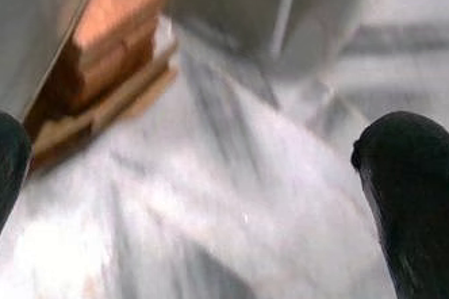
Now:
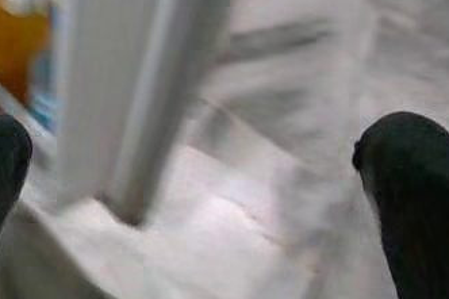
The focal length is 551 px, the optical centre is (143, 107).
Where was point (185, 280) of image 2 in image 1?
[285, 257]
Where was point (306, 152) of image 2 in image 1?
hidden
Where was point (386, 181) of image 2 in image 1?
on the gripper
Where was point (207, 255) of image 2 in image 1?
[309, 237]
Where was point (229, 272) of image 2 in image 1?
[328, 259]
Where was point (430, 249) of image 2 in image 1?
on the gripper
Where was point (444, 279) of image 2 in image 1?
on the gripper
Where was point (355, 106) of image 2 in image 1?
out of view
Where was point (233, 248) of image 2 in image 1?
[335, 236]
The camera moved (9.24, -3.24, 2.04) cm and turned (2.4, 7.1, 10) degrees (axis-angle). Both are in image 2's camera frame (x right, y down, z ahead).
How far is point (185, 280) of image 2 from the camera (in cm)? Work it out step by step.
In image 1: (285, 257)
Lens distortion: small
Without the rotation = (285, 257) rotated by (-2.4, -7.1, -10) degrees = (241, 257)
Disparity in x = 241 − 185 = 56 px
Pixels from centre = 241 − 143 = 98 px
Depth = (focal length × move right − pixels from centre × move ahead) ÷ disparity = (551 × 9.24 − 98 × 2.04) ÷ 56 = (5091.24 − 199.92) ÷ 56 = 4891.32 ÷ 56 = 87.3 cm
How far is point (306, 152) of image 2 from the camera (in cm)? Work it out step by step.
In image 1: hidden, so can't triangulate
Depth by eye ≈ 107.1 cm
